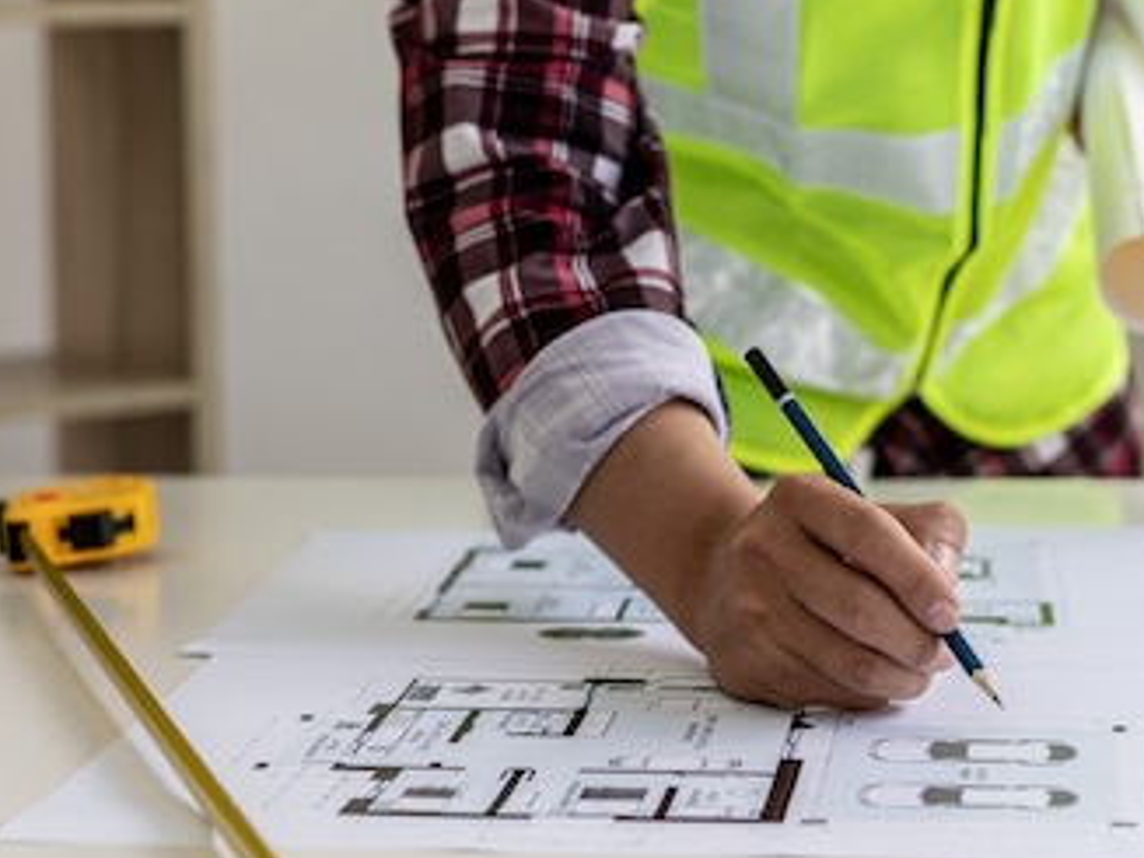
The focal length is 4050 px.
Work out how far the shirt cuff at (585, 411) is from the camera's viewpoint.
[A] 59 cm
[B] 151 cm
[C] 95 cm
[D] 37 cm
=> [B]
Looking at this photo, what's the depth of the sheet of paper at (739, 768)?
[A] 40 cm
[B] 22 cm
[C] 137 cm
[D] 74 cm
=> [C]
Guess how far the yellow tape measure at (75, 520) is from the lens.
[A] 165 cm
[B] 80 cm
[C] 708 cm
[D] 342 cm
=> [A]
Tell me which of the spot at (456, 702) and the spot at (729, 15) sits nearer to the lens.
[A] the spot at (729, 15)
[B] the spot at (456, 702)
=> [B]
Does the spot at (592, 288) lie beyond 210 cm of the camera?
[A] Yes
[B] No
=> [B]
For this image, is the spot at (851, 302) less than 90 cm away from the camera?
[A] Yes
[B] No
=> [B]
